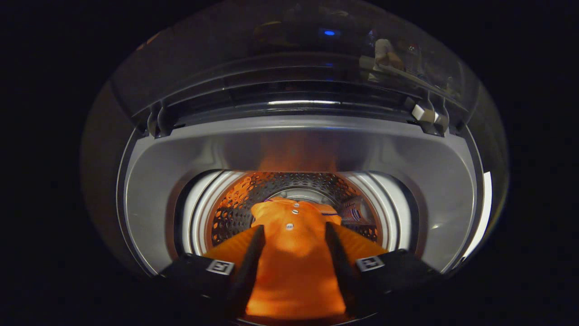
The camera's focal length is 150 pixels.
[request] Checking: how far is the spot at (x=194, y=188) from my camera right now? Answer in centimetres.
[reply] 16.7 cm
